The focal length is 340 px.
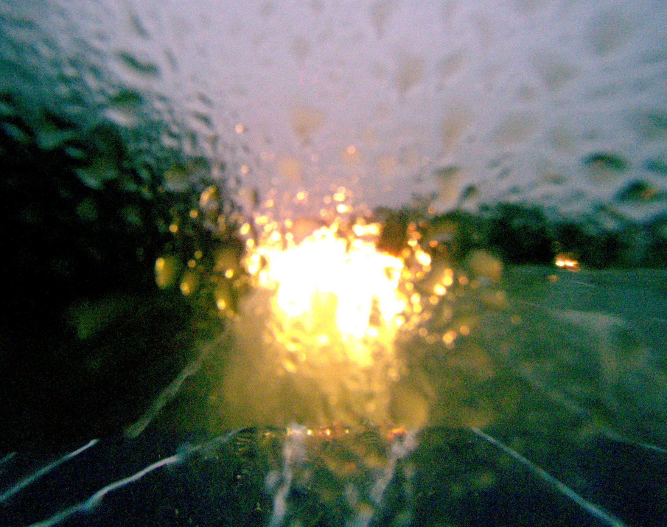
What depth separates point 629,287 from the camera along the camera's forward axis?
17291mm

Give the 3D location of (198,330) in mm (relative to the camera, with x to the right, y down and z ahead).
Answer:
(-2992, 1453, 7307)

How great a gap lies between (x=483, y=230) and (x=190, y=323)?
4425 cm

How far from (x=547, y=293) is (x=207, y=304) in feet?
32.7

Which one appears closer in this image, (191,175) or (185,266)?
(185,266)

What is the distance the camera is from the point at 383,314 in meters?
9.37

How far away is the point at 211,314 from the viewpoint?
945cm

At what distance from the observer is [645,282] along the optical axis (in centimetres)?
1710

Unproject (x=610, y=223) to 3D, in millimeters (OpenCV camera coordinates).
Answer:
(12914, -1927, 17651)

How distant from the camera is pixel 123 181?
1294cm

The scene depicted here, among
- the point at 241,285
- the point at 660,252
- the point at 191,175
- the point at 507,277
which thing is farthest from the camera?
the point at 660,252

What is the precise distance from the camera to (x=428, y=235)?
51.5 m

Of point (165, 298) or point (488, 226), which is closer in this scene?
point (165, 298)

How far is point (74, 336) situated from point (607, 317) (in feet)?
70.2

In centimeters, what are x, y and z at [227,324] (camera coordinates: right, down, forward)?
(-245, 139, 765)

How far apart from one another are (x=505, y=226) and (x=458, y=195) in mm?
27673

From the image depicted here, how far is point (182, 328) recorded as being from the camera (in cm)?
766

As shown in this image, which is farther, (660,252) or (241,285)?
(660,252)

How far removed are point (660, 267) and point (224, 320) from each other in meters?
76.2

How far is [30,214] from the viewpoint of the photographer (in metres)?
7.33

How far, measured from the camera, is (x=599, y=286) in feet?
59.0

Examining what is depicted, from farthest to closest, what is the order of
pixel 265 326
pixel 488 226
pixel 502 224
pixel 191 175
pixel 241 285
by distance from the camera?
pixel 488 226 → pixel 502 224 → pixel 191 175 → pixel 241 285 → pixel 265 326

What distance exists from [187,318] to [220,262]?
2242 centimetres
